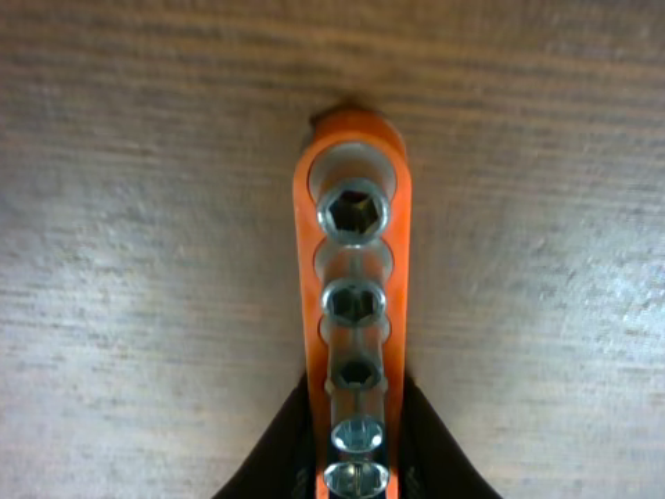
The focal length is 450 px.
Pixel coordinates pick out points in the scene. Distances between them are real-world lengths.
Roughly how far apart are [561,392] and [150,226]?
87 mm

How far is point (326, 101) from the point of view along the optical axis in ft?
0.215

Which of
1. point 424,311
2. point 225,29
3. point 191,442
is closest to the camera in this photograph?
point 225,29

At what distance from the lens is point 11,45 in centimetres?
6.5

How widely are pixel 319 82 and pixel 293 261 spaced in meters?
0.030

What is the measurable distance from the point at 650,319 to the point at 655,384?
0.019 meters

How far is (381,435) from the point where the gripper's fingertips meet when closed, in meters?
0.021

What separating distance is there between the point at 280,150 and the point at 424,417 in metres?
0.050

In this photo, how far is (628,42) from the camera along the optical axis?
0.190 feet

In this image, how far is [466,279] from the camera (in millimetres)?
79

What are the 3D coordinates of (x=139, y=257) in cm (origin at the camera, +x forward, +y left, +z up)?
(8.1, 3.4, -0.1)

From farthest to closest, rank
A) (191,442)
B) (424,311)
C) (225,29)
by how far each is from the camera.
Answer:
(191,442)
(424,311)
(225,29)

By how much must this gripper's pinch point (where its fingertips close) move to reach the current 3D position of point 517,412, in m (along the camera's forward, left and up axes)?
(0.000, -0.035, -0.001)

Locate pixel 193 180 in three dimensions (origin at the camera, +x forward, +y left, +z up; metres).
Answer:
(0.073, 0.022, 0.011)

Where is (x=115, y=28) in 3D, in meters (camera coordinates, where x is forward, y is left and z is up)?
(0.063, 0.029, 0.030)

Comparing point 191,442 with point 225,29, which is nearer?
point 225,29

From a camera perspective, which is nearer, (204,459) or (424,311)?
(424,311)

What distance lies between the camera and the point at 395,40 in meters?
0.061

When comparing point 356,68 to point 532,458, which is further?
point 532,458

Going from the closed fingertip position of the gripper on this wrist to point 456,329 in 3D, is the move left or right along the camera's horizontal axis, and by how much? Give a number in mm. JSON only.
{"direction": "right", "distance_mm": 18}

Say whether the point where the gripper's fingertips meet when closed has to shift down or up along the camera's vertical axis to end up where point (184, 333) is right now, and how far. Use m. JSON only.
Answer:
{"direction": "up", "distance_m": 0.018}

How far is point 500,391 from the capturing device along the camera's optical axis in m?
0.092

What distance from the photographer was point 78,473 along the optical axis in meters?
0.116

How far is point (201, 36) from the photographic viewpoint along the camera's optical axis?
62 mm

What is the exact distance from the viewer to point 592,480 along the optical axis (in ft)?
0.346
